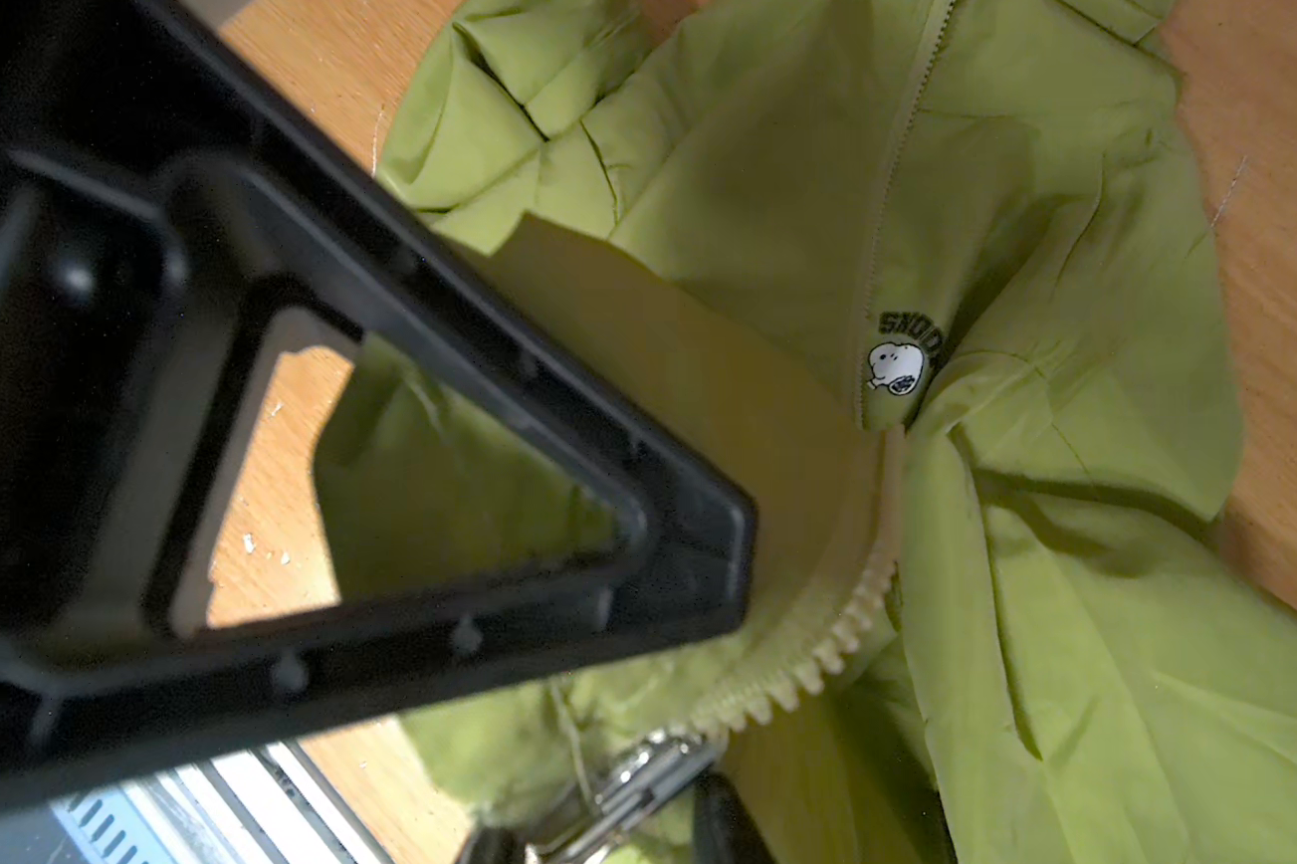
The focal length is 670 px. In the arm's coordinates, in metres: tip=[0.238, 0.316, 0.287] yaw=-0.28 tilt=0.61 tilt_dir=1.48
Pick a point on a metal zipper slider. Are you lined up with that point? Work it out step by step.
Metal zipper slider: at (578, 831)
Where the gripper would land if lowered vertically: (594, 813)
Gap right in the picture: about -0.001 m
Gap up in the picture: about 0.003 m
Picture right, in the arm's axes = (cos(yaw), sin(yaw)) = (cos(-0.28), sin(-0.28)) = (0.961, -0.276)
Picture up, in the arm's axes = (-sin(yaw), cos(yaw)) = (0.276, 0.961)
Move = gap right * picture right + gap up * picture up = -0.001 * (0.961, -0.276) + 0.003 * (0.276, 0.961) = (0.000, 0.003) m
New position = tip + move = (0.238, 0.316) + (0.000, 0.003) = (0.238, 0.319) m
Distance to move = sqrt(0.000^2 + 0.003^2) = 0.003 m
Lined up (within 0.02 m)? 0.003 < 0.02, so yes
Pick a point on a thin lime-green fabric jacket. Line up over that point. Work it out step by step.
Thin lime-green fabric jacket: at (996, 450)
Where the gripper would land if lowered vertically: (594, 813)
Gap right in the picture: about 0.169 m
Gap up in the picture: about 0.071 m
Picture right, in the arm's axes = (cos(yaw), sin(yaw)) = (cos(-0.28), sin(-0.28)) = (0.961, -0.276)
Picture up, in the arm's axes = (-sin(yaw), cos(yaw)) = (0.276, 0.961)
Move = gap right * picture right + gap up * picture up = 0.169 * (0.961, -0.276) + 0.071 * (0.276, 0.961) = (0.182, 0.022) m
New position = tip + move = (0.238, 0.316) + (0.182, 0.022) = (0.420, 0.338) m
Distance to move = sqrt(0.182^2 + 0.022^2) = 0.183 m
Lined up before the move (within 0.02 m)? 0.183 >= 0.02, so no
